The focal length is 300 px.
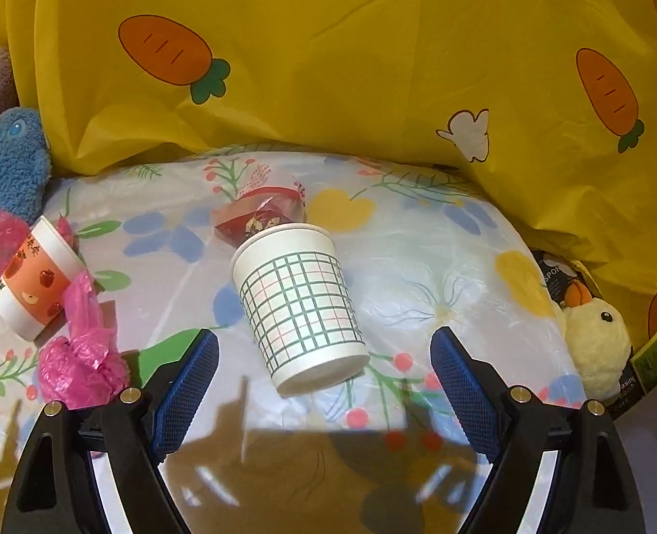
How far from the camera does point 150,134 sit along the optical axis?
29.7 cm

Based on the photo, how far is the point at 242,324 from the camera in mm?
191

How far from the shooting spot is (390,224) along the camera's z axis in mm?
252

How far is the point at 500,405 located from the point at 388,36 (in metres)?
0.242

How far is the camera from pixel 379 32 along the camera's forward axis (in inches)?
6.99

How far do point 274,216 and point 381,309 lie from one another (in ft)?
0.337

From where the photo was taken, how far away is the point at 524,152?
273 millimetres

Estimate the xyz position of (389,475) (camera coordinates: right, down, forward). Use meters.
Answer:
(0.033, 0.111, 0.129)

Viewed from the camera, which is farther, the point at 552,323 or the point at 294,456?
the point at 552,323

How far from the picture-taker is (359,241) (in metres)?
0.242

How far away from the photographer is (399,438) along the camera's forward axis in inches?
5.68

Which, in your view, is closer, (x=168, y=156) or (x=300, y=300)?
(x=300, y=300)

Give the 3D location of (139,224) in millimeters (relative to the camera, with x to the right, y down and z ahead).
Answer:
(-183, -40, 250)

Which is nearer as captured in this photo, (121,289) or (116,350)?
(116,350)

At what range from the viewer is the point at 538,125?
0.258 metres

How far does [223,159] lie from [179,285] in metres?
0.173

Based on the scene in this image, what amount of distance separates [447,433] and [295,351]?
102 millimetres

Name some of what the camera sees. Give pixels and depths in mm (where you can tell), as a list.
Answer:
- white checked paper cup (301, 307): 142 mm
- yellow duck plush (600, 341)
- red wrapper (259, 217): 217 mm
